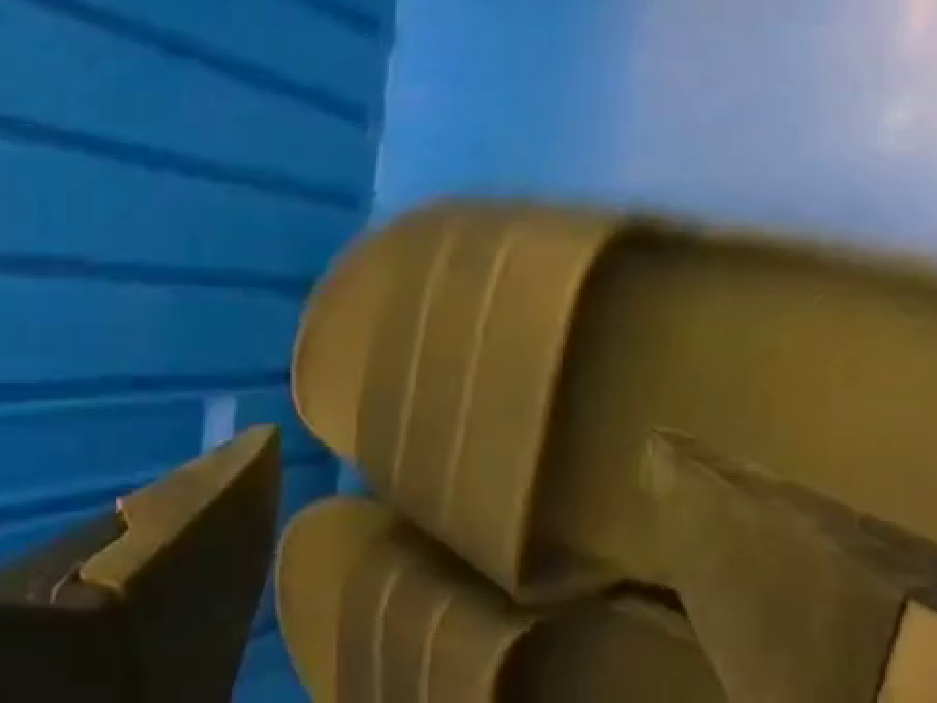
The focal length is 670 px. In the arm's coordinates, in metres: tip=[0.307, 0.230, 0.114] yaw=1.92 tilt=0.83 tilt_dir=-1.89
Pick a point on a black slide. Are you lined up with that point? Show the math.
Black slide: at (605, 424)
Where the gripper would land, going straight down: (622, 435)
Gap right in the image ≈ -0.003 m
Gap up in the image ≈ 0.002 m
Image right, in the arm's axes = (cos(yaw), sin(yaw)) = (cos(1.92), sin(1.92)) = (-0.342, 0.940)
Image up, in the arm's axes = (-sin(yaw), cos(yaw)) = (-0.940, -0.342)
Move = gap right * image right + gap up * image up = -0.003 * (-0.342, 0.940) + 0.002 * (-0.940, -0.342) = (-0.001, -0.004) m
New position = tip + move = (0.307, 0.230) + (-0.001, -0.004) = (0.306, 0.226) m
Length of the move = sqrt((-0.001)^2 + (-0.004)^2) = 0.004 m
Lined up (within 0.02 m)? 0.004 < 0.02, so yes
